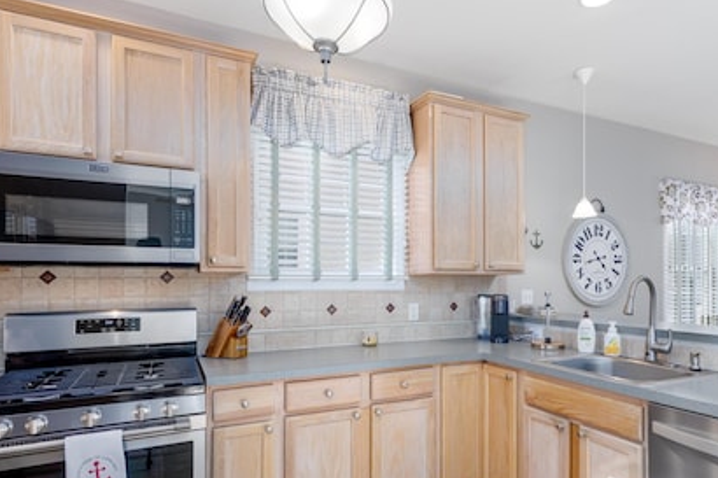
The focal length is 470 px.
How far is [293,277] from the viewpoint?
2.83m

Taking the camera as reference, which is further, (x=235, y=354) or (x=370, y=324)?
(x=370, y=324)

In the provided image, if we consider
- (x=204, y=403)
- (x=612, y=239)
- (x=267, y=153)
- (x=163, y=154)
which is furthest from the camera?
(x=612, y=239)

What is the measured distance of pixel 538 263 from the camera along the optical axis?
3569mm

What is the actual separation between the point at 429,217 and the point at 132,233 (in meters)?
1.61

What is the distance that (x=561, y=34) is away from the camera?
2724 millimetres

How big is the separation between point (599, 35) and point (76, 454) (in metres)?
3.26

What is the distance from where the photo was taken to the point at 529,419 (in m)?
2.24

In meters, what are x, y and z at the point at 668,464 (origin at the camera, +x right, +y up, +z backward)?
(1.13, -0.83, -1.54)

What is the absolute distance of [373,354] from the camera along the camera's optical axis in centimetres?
253

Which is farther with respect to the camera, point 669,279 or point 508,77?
point 669,279

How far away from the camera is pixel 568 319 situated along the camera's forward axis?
109 inches

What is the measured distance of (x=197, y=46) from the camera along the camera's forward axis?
245 cm

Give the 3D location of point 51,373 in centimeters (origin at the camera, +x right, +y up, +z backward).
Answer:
(-130, -59, -211)

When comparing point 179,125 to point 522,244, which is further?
point 522,244

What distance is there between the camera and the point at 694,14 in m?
2.44

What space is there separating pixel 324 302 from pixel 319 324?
5.6 inches

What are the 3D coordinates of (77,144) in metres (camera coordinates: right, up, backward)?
(-1.20, 0.39, -2.21)

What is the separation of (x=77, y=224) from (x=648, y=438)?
2502 mm

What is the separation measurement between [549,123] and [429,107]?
137cm

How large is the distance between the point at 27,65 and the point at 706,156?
5488 millimetres

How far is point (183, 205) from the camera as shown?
7.60ft

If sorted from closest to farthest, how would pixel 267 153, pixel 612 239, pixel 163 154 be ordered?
1. pixel 163 154
2. pixel 267 153
3. pixel 612 239
